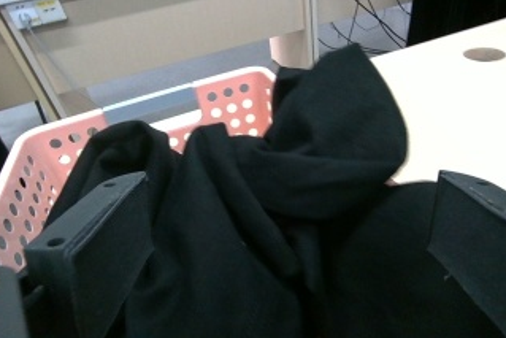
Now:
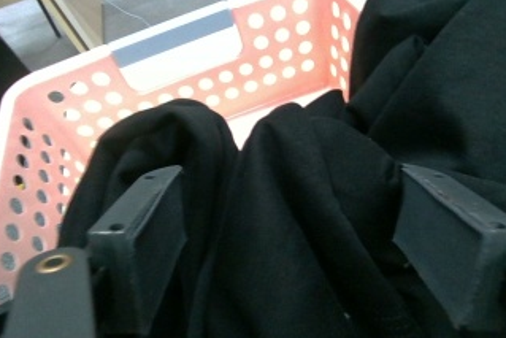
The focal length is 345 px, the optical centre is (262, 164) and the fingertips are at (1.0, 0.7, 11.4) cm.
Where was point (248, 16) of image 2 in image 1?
[206, 93]
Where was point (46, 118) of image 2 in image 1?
[44, 159]
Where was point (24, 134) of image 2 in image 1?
[26, 165]
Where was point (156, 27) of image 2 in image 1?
[138, 98]
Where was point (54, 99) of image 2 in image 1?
[53, 145]
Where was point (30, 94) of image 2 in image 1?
[36, 139]
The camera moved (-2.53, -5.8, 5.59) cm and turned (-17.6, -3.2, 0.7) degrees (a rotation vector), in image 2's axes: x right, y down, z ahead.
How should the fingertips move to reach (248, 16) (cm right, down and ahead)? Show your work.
Match in image 1: (206, 93)
Lens distortion: small
Corrected for the turn = (206, 93) rotated by (17.6, 3.2, -0.7) degrees = (219, -27)
Shift in y = -27 − 16 = -43 px
Pixels from centre = -27 − 164 = -191 px
Depth = (focal length × move down − pixels from centre × move ahead) / shift = (345 × (-5.8) − (-191) × 5.59) / (-43) = (-2001 − (-1067.69)) / (-43) = -933.31 / (-43) = 21.7 cm
Right of the camera = (x − centre x) × depth / focal length = (248 − 262) × 21.7 / 345 = -0.9 cm
Down from the camera = (y − centre y) × depth / focal length = (16 − 164) × 21.7 / 345 = -9.3 cm
From the fingertips = (right, down, depth) − fingertips = (-0.9, -9.3, 21.7) − (1.0, 0.7, 11.4) = (-1.9, -10.0, 10.3) cm
If I closed now, would that point be between the fingertips? no
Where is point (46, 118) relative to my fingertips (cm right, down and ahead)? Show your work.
Match in image 1: (44, 159)
Lens distortion: small
Corrected for the turn = (44, 159) rotated by (17.6, 3.2, -0.7) degrees = (59, 54)
Shift in y = 54 − 118 = -64 px
Pixels from centre = 54 − 164 = -110 px
Depth = (focal length × move down − pixels from centre × move ahead) / shift = (345 × (-5.8) − (-110) × 5.59) / (-64) = (-2001 − (-614.9)) / (-64) = -1386.1 / (-64) = 21.7 cm
Right of the camera = (x − centre x) × depth / focal length = (46 − 262) × 21.7 / 345 = -13.6 cm
Down from the camera = (y − centre y) × depth / focal length = (118 − 164) × 21.7 / 345 = -2.9 cm
From the fingertips = (right, down, depth) − fingertips = (-13.6, -2.9, 21.7) − (1.0, 0.7, 11.4) = (-14.6, -3.6, 10.3) cm
If I closed now, would that point be between the fingertips? no
